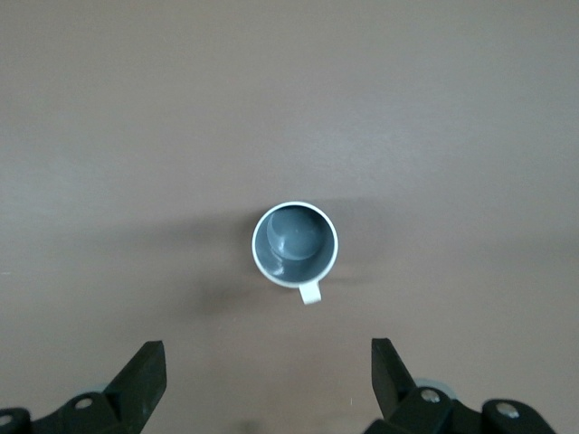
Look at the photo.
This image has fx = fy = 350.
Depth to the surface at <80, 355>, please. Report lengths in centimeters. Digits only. 46.3
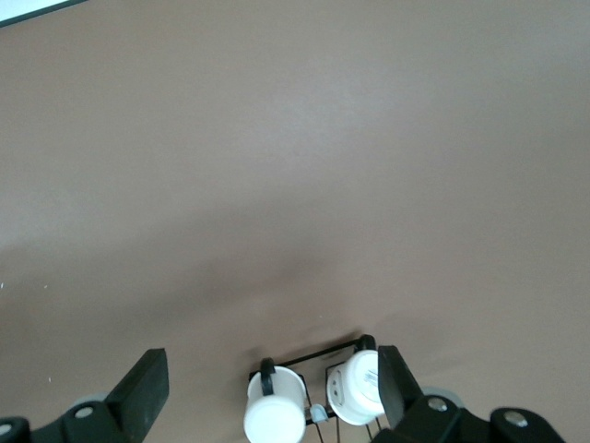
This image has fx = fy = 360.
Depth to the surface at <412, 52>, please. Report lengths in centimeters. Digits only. 56.8
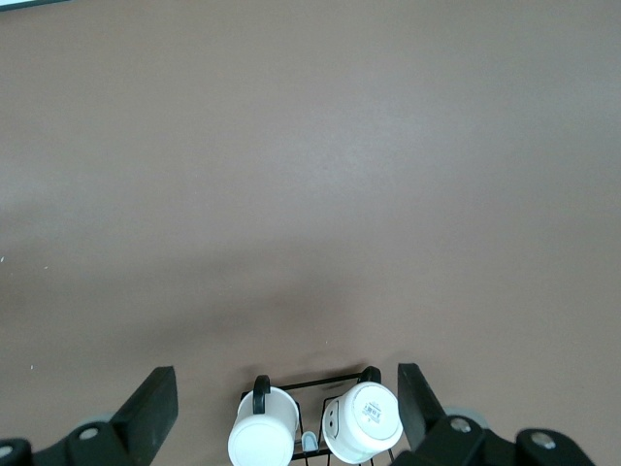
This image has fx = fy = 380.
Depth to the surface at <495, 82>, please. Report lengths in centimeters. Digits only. 58.6
